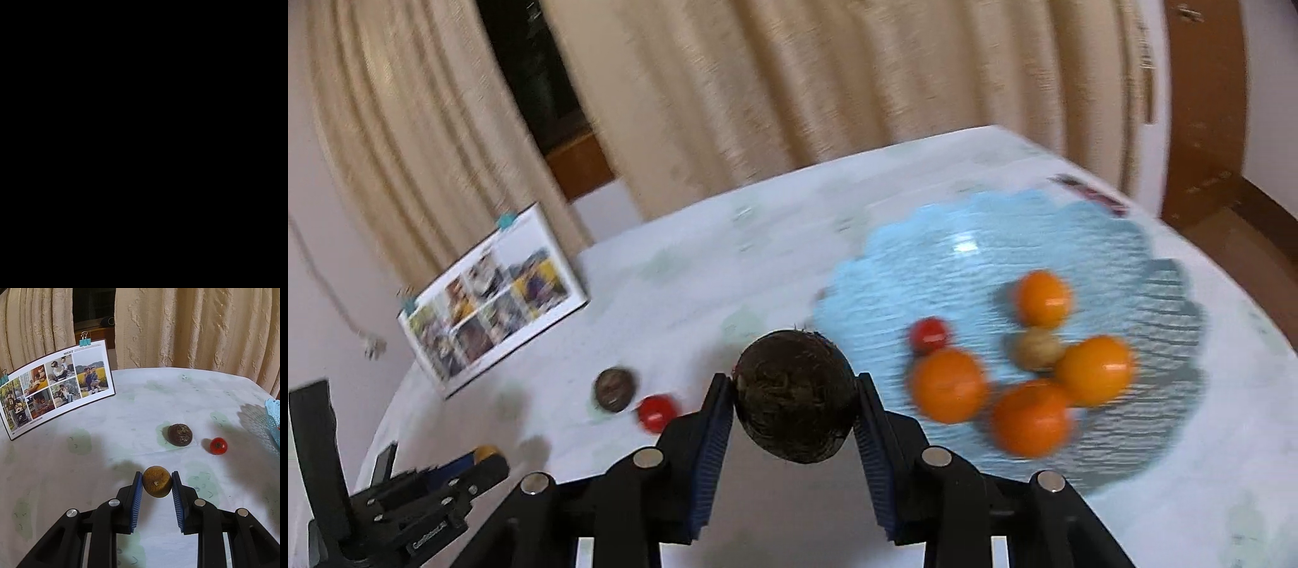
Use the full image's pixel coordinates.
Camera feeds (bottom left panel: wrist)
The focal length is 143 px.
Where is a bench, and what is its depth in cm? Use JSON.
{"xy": [135, 416], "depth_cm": 26.7}
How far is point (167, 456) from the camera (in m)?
0.20
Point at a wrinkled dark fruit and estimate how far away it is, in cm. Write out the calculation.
Pixel: (180, 435)
Edges: (167, 435), (192, 435)
Apparent span = 192 - 167 = 25 px
Physical span ≈ 3.9 cm
Distance = focal length × physical span / apparent span = 143 × 3.9 / 25 = 22.3 cm
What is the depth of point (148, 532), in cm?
13.0
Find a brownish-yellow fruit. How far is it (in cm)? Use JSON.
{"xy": [156, 481], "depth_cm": 10.9}
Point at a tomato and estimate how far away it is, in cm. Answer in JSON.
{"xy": [218, 445], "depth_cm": 20.3}
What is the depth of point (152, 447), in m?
0.21
